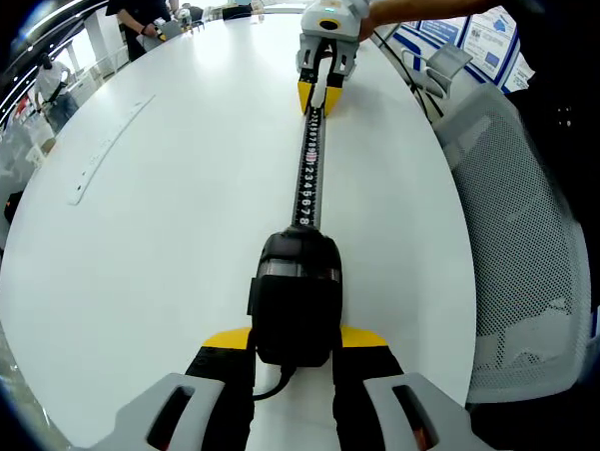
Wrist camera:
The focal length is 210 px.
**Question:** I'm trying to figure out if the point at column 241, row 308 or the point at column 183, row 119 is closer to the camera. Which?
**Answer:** The point at column 241, row 308 is closer.

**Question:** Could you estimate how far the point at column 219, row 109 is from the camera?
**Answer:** That's 29.6 cm.

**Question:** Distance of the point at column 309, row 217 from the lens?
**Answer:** That's 20.6 cm.

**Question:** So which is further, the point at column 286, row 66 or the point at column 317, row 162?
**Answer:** I think the point at column 286, row 66.

